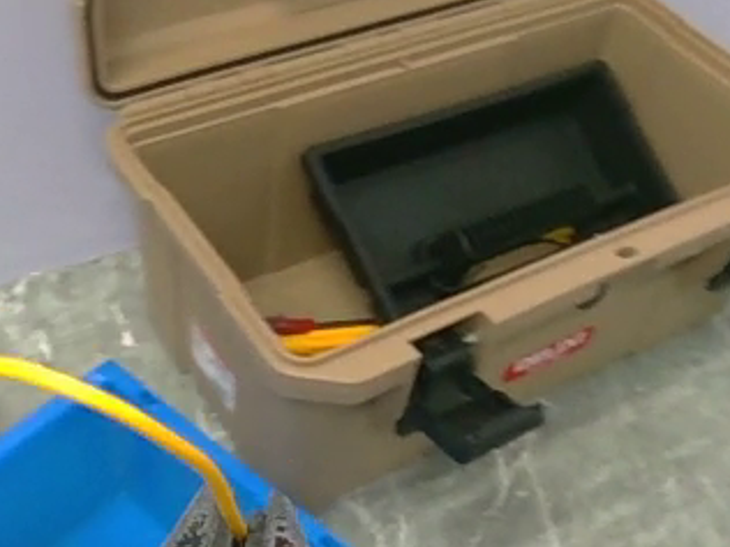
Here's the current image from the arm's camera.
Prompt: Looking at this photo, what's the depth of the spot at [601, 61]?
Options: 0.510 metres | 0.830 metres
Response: 0.830 metres

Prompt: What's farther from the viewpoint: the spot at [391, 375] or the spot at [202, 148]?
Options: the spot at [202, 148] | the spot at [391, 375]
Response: the spot at [202, 148]

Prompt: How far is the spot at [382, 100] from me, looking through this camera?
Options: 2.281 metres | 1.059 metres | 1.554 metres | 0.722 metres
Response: 0.722 metres

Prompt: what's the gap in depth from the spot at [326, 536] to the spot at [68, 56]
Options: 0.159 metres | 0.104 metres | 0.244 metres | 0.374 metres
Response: 0.159 metres

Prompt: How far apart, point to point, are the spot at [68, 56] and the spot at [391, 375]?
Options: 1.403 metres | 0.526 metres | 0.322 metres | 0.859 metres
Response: 0.322 metres

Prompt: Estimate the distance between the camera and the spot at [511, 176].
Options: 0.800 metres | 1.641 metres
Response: 0.800 metres

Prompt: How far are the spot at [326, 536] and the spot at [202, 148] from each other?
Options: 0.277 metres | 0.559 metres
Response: 0.277 metres

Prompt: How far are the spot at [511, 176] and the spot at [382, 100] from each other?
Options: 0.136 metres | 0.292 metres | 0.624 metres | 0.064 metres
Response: 0.136 metres

